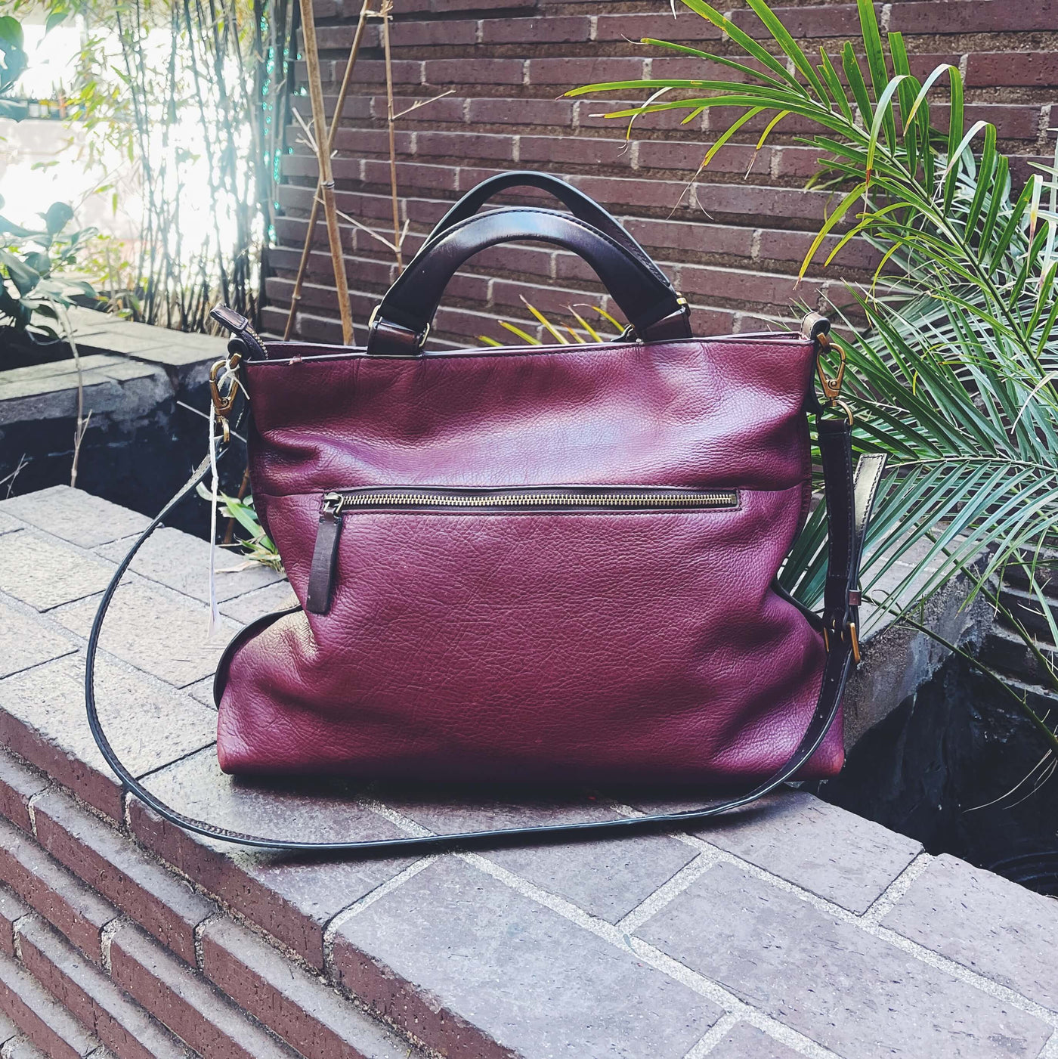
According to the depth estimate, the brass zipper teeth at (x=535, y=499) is 87.6 centimeters from the camera.
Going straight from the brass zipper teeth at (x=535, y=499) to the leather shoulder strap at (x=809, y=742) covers 22.3 centimeters.
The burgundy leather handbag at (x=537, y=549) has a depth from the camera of 87.1 centimeters.
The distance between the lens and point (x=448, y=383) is 90.5 centimeters.
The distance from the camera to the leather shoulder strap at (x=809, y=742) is 90.2 centimeters.
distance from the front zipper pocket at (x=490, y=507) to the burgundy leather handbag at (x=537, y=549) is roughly 3.7 centimeters
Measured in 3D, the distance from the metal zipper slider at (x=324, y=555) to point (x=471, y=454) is 10.6 centimeters.
